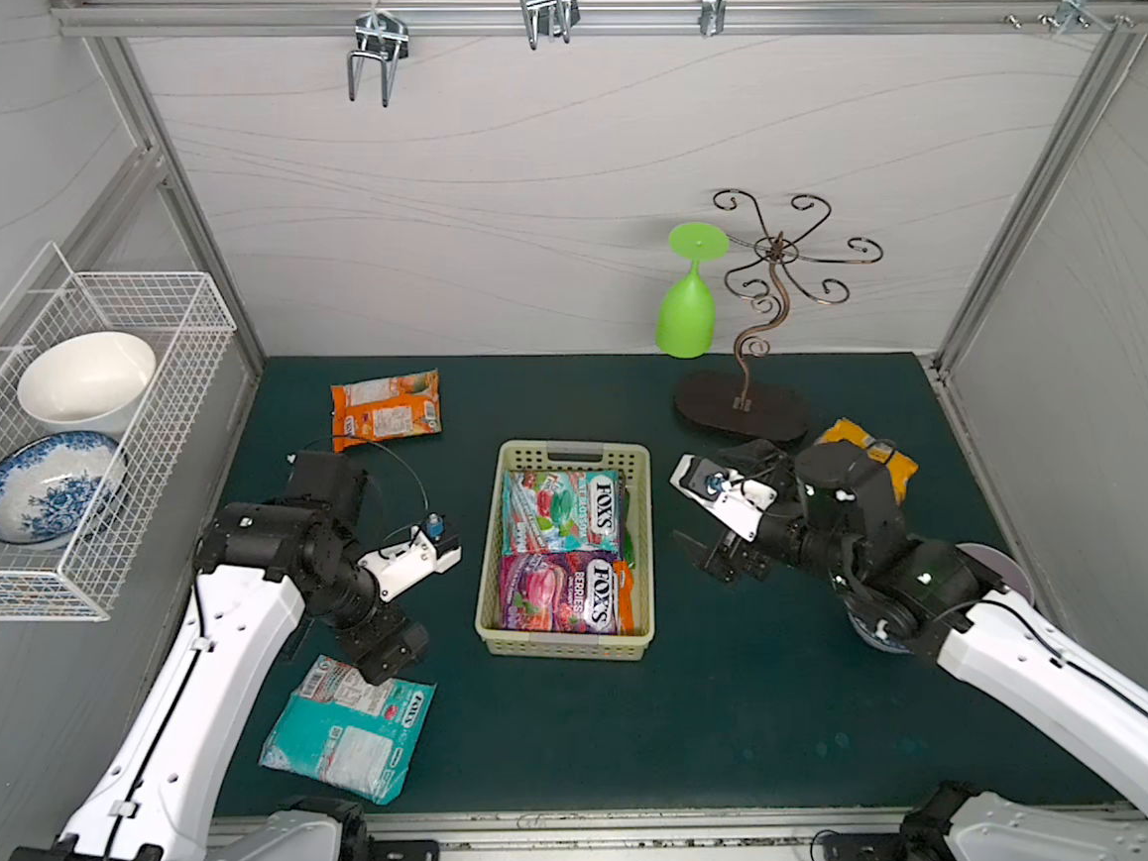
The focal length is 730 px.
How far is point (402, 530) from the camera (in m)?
0.67
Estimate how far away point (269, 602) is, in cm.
48.7
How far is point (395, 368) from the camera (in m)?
1.22
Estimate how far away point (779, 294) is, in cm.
98.4
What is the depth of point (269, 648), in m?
0.49
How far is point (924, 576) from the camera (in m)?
0.54
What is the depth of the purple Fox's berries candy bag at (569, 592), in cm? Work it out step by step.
Actual size ≈ 10.8 cm
Opposite edges: (569, 550), (569, 634)
Size in the image = 634 - 550 = 84 px
Depth = focal length × actual size / size in the image = 730 × 10.8 / 84 = 93.9 cm
